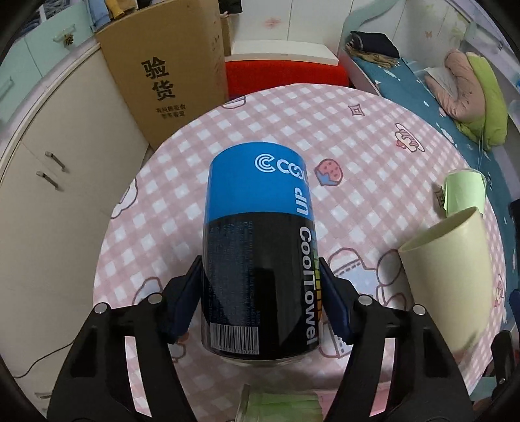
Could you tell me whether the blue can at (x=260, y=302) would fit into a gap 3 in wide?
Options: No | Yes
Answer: Yes
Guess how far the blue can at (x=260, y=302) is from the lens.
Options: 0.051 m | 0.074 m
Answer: 0.074 m
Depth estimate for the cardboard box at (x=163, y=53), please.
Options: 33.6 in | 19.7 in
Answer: 19.7 in
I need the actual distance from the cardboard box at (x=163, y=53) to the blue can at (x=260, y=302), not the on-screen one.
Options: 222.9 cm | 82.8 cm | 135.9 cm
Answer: 82.8 cm
